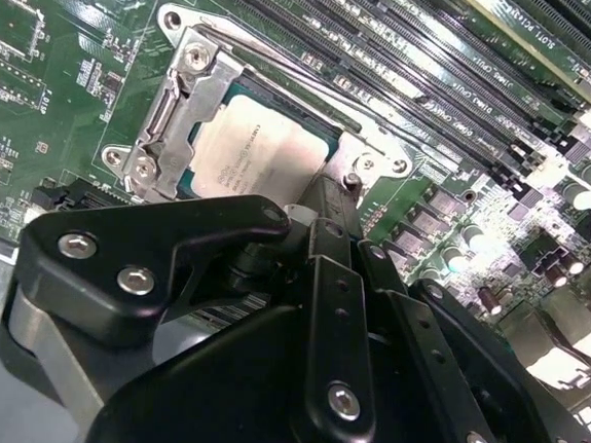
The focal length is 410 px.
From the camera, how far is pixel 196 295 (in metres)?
0.105

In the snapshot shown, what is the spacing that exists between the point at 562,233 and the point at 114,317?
7.01 inches

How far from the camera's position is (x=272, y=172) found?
0.499 ft

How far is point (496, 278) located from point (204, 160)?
5.44 inches

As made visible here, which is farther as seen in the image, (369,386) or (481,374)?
(481,374)

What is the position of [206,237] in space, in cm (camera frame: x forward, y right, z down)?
(9.4, -2.0, 0.4)

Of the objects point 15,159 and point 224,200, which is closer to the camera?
point 224,200

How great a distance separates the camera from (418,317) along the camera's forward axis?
0.097 m

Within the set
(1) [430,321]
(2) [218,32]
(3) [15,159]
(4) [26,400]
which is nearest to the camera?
(1) [430,321]

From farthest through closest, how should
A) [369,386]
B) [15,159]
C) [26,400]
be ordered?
[26,400] > [15,159] > [369,386]

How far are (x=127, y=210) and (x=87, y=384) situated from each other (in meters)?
0.037

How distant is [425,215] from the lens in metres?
0.161

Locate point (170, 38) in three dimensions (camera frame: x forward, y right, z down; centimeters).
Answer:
(13.7, -4.2, -6.2)

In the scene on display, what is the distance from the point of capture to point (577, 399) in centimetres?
17.1

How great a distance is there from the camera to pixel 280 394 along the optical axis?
0.229 feet

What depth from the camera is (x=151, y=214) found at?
0.297 ft

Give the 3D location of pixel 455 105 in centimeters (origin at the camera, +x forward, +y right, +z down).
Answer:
(14.5, 5.8, -4.2)

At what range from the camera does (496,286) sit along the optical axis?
0.185 meters

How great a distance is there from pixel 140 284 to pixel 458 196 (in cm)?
13.3

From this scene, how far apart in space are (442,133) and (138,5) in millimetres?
114

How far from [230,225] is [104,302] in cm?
3.9

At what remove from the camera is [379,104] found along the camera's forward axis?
0.146 metres
